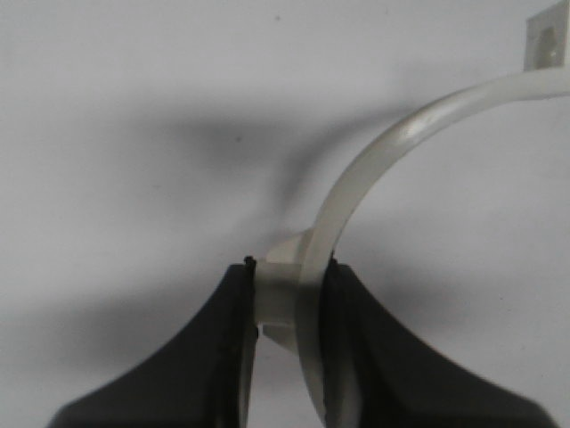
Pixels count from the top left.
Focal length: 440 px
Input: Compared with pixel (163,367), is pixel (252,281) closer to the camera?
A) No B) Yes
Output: A
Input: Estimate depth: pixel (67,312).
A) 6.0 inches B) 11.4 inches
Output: A
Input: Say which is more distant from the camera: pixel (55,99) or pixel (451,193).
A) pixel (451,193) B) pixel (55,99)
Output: A
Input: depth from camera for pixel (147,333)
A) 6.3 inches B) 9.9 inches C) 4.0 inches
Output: A
